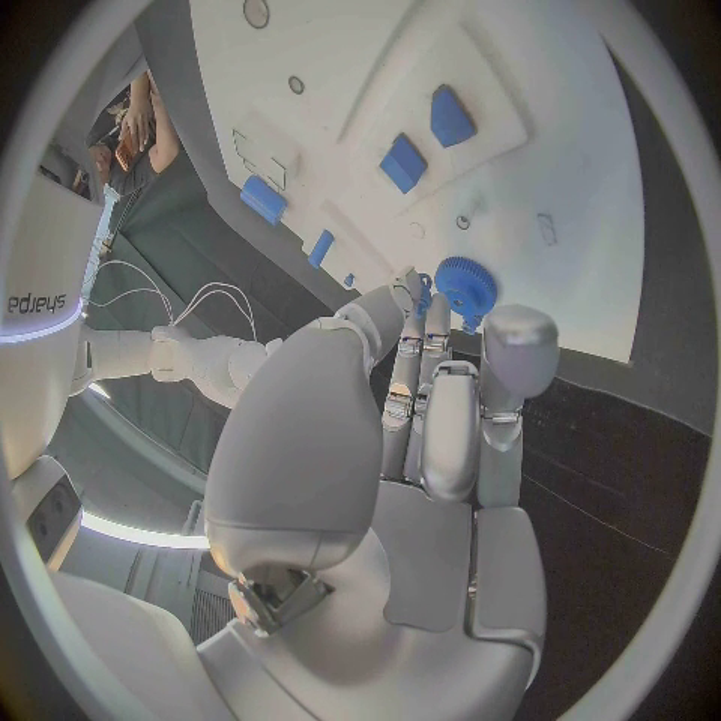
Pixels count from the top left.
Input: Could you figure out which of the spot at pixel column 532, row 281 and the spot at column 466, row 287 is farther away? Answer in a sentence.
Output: Comparing the spot at pixel column 532, row 281 with the spot at column 466, row 287, the object at greater depth is the spot at column 466, row 287.
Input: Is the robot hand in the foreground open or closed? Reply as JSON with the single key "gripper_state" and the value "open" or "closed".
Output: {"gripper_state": "open"}
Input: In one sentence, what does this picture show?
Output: A fisheye view from a robot's wrist shows its grey jointed hand reaching toward a white work surface with several blue parts on it, with the robot's body and other arm at the left and part of a person in the background.
